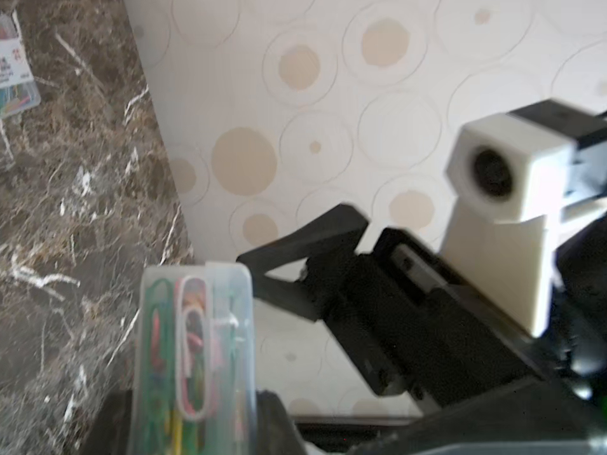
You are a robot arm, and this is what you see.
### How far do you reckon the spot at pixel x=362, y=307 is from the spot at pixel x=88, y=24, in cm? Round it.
40 centimeters

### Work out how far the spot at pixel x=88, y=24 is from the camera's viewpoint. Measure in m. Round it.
0.42 meters

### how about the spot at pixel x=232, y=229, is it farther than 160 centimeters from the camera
no

